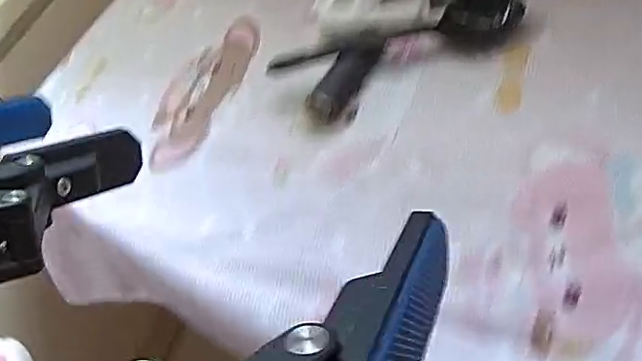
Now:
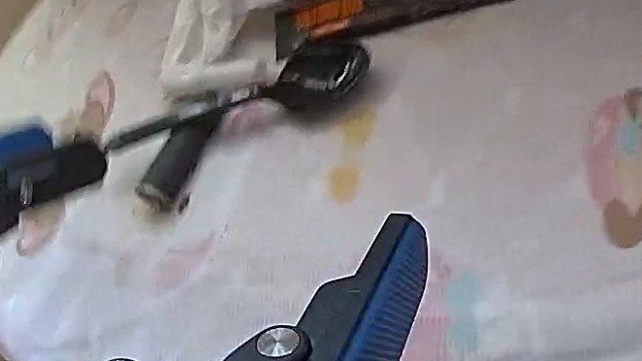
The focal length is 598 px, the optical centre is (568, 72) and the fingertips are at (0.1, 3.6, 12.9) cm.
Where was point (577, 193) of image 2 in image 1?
out of view
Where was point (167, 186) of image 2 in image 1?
[338, 98]
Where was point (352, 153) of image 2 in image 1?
[514, 76]
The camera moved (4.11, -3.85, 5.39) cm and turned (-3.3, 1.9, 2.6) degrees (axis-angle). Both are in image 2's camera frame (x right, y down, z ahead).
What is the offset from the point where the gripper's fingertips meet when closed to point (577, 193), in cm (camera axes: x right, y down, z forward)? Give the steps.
Same point in image 1: out of view, so can't triangulate
Estimated depth ~ 17.1 cm
Right of the camera = (x - centre x) * depth / focal length = (577 - 568) * 17.1 / 598 = 0.3 cm
Down from the camera = (y - centre y) * depth / focal length = (193 - 72) * 17.1 / 598 = 3.5 cm
From the fingertips = (right, down, depth) - fingertips = (0.3, 3.5, 17.1) - (0.1, 3.6, 12.9) = (0.2, -0.1, 4.2) cm
Between the fingers? no
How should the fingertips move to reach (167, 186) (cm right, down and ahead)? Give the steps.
Same point in image 1: (338, 98)
Lens distortion: too large to triangulate
Estimated depth ~ 17.6 cm
Right of the camera ~ -14.4 cm
Down from the camera ~ 4.1 cm
From the fingertips = (right, down, depth) - fingertips = (-14.4, 4.1, 17.6) - (0.1, 3.6, 12.9) = (-14.5, 0.5, 4.7) cm
Between the fingers? no
